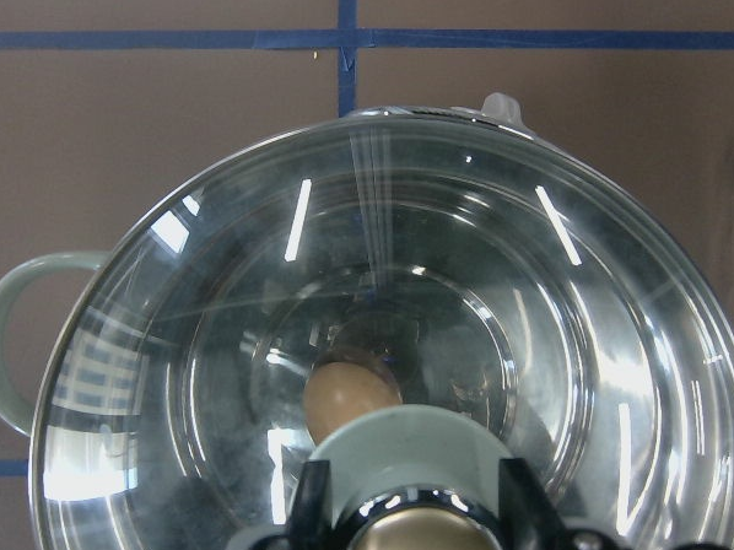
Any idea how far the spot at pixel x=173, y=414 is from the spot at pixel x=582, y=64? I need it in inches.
11.0in
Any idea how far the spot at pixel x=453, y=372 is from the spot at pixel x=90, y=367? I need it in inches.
6.6in
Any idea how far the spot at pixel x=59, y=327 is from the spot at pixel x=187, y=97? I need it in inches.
5.8in
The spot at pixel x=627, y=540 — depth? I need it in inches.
8.8in
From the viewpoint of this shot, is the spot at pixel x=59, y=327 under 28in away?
Yes
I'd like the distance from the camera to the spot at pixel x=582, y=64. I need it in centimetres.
31.6cm
